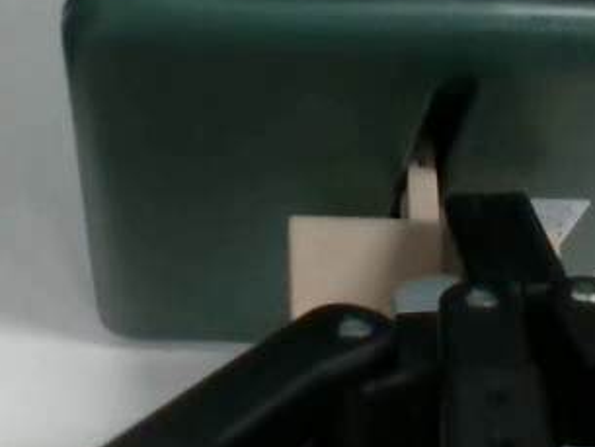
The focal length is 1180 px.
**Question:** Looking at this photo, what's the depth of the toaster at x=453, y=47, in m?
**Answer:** The toaster at x=453, y=47 sits about 0.179 m away.

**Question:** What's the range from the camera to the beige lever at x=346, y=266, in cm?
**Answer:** It's 21.3 cm away.

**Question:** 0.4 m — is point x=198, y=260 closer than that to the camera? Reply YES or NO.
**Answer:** YES

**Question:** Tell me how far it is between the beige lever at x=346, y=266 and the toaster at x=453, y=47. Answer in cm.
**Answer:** It's about 5.1 cm.

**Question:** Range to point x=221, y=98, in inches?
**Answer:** Its depth is about 7.4 in.

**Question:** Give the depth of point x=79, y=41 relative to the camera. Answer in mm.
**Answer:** Around 177 mm.

